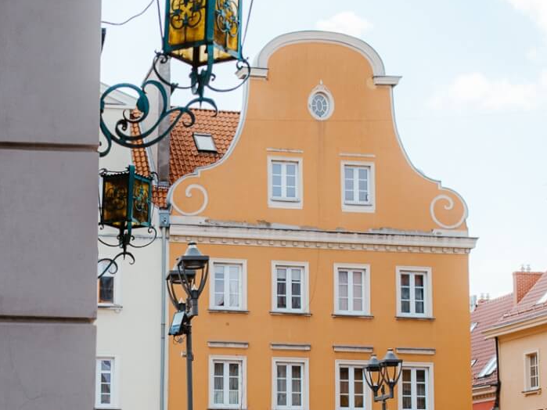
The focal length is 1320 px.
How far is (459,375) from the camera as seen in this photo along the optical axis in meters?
38.4

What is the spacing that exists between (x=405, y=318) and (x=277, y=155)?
5917 millimetres

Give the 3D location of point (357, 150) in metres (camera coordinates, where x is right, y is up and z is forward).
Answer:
(2.39, 1.56, 39.13)

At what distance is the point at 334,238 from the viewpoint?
3812cm

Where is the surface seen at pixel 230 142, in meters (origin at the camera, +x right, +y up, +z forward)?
(-1.28, 1.82, 39.23)

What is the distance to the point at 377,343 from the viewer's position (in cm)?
3802

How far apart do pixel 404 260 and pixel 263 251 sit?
4208 mm

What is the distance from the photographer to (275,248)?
37566 millimetres

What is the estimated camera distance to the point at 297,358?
3736 centimetres

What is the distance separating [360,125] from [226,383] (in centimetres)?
866

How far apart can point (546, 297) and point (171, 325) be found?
1972cm

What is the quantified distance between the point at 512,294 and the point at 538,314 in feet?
46.7

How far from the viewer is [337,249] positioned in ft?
125

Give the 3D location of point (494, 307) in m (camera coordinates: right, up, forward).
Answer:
(10.23, -4.79, 62.94)

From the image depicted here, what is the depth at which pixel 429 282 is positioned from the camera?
127 ft

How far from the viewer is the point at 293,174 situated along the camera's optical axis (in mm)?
38430

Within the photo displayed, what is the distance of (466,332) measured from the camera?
126 feet

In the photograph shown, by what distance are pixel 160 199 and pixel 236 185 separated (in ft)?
7.40
